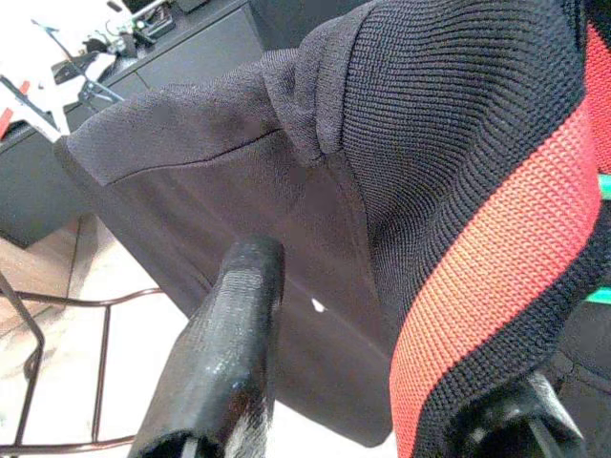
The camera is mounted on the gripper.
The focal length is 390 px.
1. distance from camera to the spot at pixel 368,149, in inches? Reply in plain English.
The image puts the spot at pixel 368,149 at a depth of 3.2 inches.
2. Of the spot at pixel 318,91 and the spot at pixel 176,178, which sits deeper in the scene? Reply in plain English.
Given the spot at pixel 318,91 and the spot at pixel 176,178, the farther one from the lens is the spot at pixel 176,178.
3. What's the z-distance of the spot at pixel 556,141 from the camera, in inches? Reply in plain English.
The spot at pixel 556,141 lies at roughly 2.2 inches from the camera.
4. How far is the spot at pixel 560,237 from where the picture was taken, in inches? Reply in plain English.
The spot at pixel 560,237 lies at roughly 2.1 inches from the camera.
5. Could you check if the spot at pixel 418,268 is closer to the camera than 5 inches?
Yes
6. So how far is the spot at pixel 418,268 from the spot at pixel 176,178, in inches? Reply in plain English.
From the spot at pixel 418,268 to the spot at pixel 176,178 it is 4.0 inches.
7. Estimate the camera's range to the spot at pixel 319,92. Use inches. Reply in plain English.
Along the camera's viewing axis, the spot at pixel 319,92 is 3.3 inches out.
